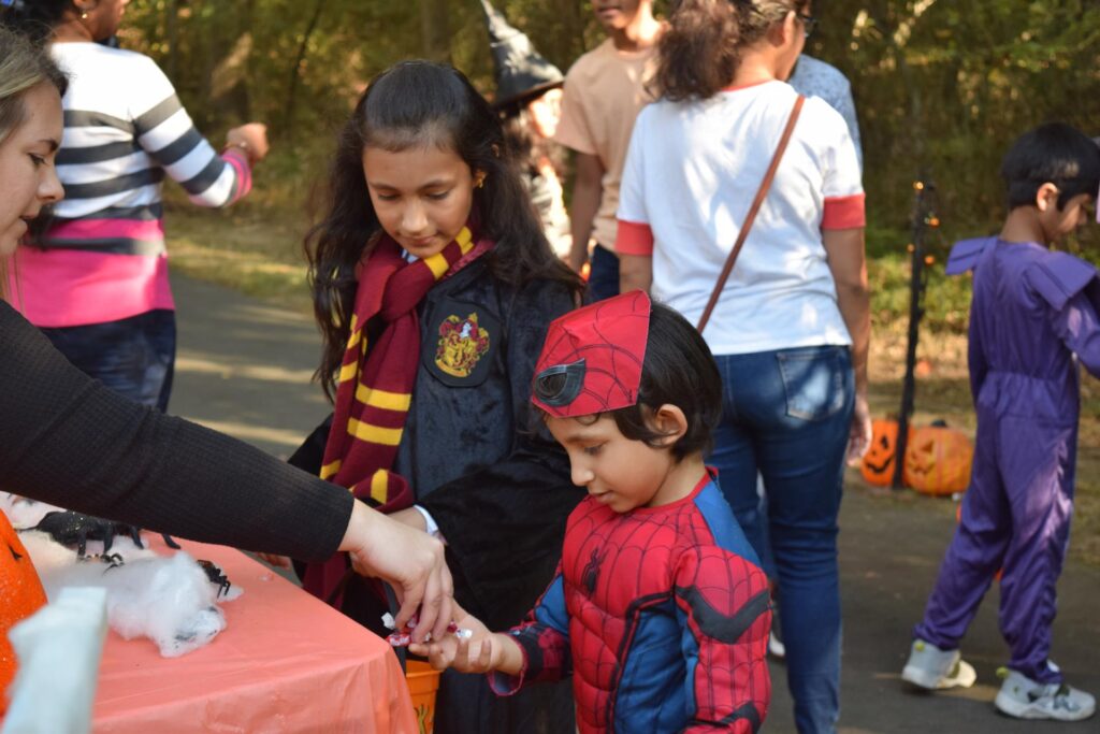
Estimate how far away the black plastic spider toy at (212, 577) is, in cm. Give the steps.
Endpoints: (201, 559), (226, 600)
Real span ≈ 7.7 cm
Span in pixels = √((226 - 201)² + (600 - 559)²) = 48 px
Focal length ≈ 1450 px
Distance = focal length · real span / span in pixels = 1450 · 7.7 / 48 = 232.6 cm
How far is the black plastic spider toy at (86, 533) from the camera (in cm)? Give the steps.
Endpoints: (37, 523), (144, 549)
Real span ≈ 18.7 cm
Span in pixels = √((144 - 37)² + (549 - 523)²) = 110 px
Distance = focal length · real span / span in pixels = 1450 · 18.7 / 110 = 246.5 cm
